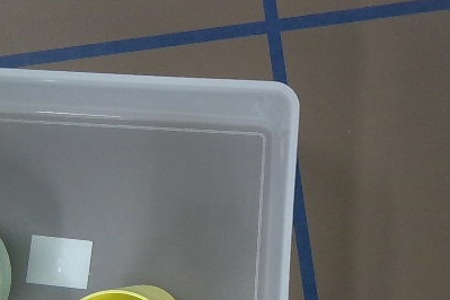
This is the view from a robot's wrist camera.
What's the grasp width for the small white label at x=60, y=261?
A: 45 mm B: 249 mm C: 80 mm D: 141 mm
Answer: A
the depth at the small white label at x=60, y=261?
A: 91 mm B: 188 mm C: 44 mm D: 387 mm
Answer: D
